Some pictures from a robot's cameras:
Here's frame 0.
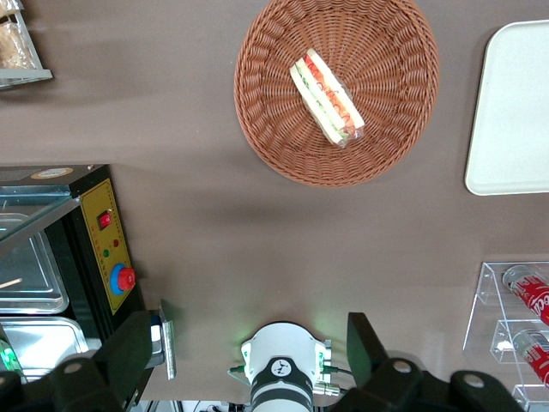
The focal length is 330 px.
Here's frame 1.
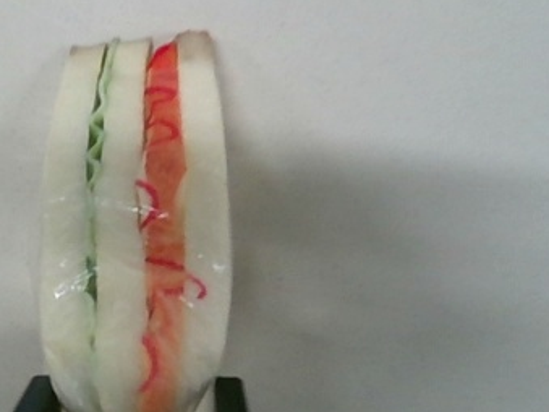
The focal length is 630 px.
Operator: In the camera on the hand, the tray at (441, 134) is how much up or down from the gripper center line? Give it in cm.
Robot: up by 6.8 cm
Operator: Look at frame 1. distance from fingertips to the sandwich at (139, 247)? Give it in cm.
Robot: 4.4 cm
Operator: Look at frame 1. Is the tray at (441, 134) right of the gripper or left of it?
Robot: right
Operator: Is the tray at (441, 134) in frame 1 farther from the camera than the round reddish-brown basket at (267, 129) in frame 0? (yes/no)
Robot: no
